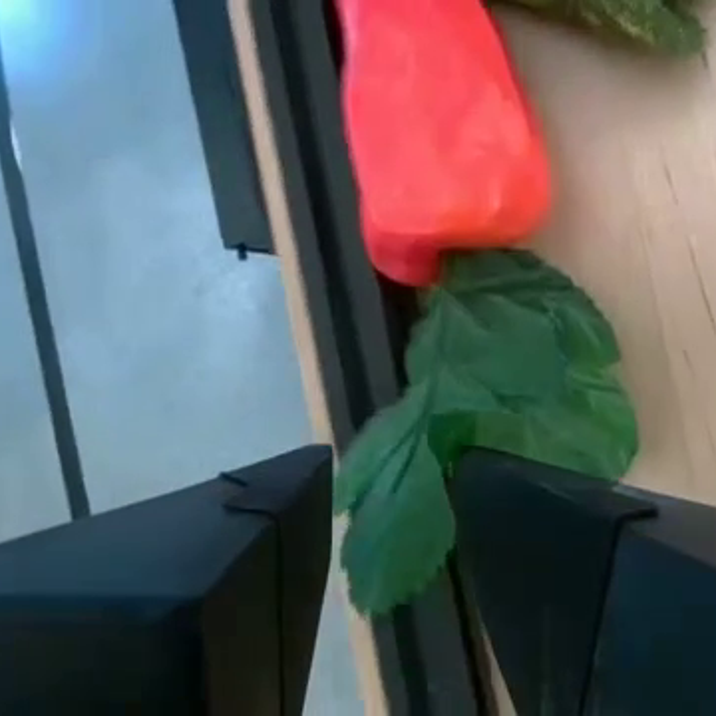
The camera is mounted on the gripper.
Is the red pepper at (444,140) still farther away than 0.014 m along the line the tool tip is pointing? Yes
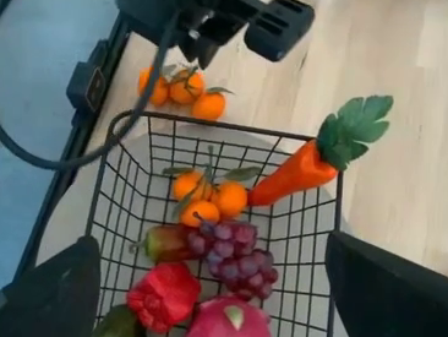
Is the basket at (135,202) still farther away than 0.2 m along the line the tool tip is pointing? Yes
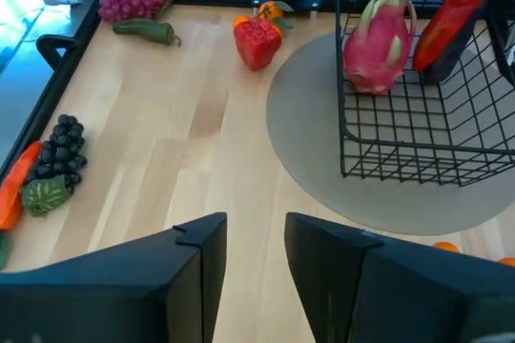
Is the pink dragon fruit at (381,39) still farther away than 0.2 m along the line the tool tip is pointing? Yes
